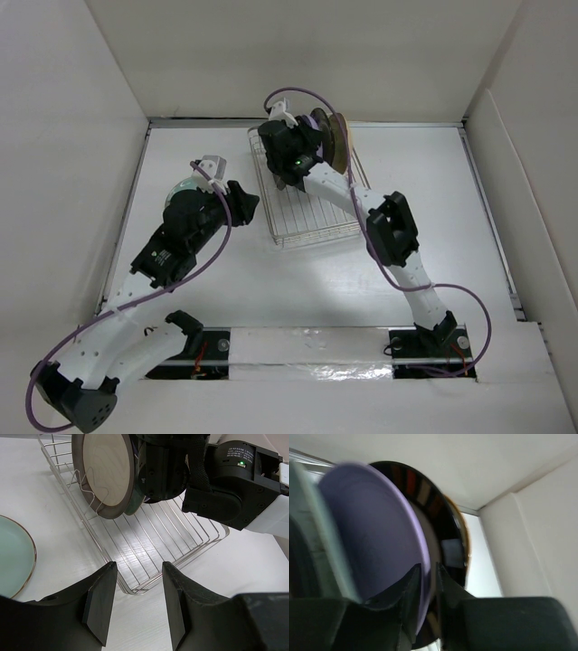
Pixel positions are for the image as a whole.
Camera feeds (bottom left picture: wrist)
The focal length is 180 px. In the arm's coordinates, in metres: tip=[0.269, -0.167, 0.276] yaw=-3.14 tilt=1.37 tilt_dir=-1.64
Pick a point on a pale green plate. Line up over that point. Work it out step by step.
Pale green plate: pixel (14, 555)
Where the gripper would land: (102, 606)
Error right in the image: about -0.180 m
Error up in the image: about 0.085 m
Image right, in the arm's axes = (cos(yaw), sin(yaw)) = (cos(-3.14), sin(-3.14)) = (-1.000, -0.002)
Image up, in the arm's axes = (-sin(yaw), cos(yaw)) = (0.002, -1.000)
Move = error right * image right + error up * image up = -0.180 * (-1.000, -0.002) + 0.085 * (0.002, -1.000) = (0.180, -0.085) m
Target = tip + move = (0.269, -0.167) + (0.180, -0.085) = (0.449, -0.252) m
Distance to move = sqrt(0.180^2 + (-0.085)^2) = 0.199 m
Already lined up (within 0.02 m)? 0.199 >= 0.02, so no
